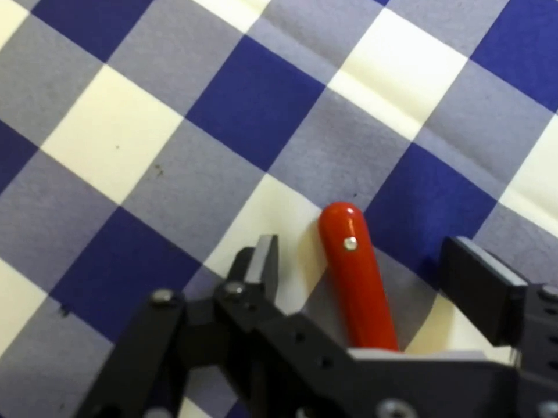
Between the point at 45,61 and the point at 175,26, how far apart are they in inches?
2.19

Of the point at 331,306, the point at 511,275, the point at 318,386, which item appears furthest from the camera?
the point at 331,306

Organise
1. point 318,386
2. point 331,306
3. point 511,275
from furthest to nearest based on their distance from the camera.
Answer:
point 331,306, point 511,275, point 318,386

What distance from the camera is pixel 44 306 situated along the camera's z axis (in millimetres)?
163

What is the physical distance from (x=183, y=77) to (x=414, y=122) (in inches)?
3.75

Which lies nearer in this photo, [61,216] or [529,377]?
[529,377]

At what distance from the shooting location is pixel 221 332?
0.365ft

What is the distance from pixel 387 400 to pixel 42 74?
7.00 inches

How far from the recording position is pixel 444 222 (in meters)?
0.166

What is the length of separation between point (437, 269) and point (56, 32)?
7.17 inches

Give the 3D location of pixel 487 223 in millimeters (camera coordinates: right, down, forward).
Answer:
(81, 6, 166)

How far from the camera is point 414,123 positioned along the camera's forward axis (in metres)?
0.172

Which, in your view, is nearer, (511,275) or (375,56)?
(511,275)

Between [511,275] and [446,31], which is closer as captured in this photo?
[511,275]

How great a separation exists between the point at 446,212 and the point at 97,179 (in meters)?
0.138

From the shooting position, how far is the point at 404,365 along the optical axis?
3.72 inches

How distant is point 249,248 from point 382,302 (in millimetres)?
52

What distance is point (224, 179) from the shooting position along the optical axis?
0.169 meters

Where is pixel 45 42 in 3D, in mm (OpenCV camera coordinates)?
(-97, -70, 177)

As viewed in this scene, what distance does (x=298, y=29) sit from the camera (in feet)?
0.582

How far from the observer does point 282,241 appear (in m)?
0.166

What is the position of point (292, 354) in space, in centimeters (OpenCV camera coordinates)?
(0.3, 3.0, 8.7)

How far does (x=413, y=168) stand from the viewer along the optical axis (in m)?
0.169
